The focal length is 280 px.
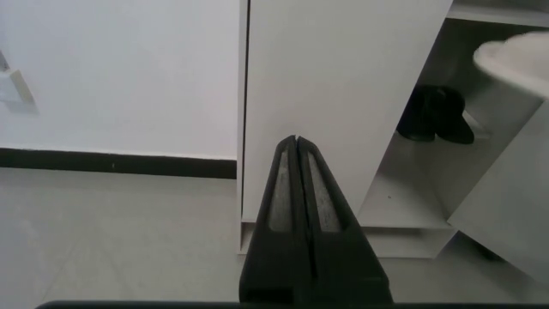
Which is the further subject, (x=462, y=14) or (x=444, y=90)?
(x=444, y=90)

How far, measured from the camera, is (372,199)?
61.6 centimetres

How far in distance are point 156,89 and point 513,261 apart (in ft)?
2.597

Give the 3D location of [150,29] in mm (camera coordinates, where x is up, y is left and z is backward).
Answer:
(249, 239, -547)

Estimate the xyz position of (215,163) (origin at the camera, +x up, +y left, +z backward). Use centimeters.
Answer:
(-1.7, 15.1, -74.5)

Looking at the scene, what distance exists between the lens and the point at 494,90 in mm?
500

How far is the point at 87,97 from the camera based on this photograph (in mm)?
631

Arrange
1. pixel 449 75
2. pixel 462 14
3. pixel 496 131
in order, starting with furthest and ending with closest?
pixel 449 75, pixel 496 131, pixel 462 14

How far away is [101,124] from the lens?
0.675 meters

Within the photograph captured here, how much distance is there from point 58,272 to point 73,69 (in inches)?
16.53

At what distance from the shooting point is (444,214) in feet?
1.967

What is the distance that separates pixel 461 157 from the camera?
567 mm

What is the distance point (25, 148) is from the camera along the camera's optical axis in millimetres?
711

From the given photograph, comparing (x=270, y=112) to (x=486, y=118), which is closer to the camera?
(x=270, y=112)

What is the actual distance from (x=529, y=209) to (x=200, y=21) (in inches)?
26.40

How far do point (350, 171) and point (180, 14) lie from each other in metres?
0.427

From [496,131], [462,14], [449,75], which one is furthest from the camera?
[449,75]

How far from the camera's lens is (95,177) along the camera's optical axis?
2.439 ft

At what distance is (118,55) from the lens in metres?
0.576

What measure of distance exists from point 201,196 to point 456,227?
0.583 m

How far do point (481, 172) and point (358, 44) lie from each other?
375mm

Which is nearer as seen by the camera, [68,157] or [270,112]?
[270,112]

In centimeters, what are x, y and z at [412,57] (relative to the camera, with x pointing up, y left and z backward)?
(12.2, -17.0, -34.1)
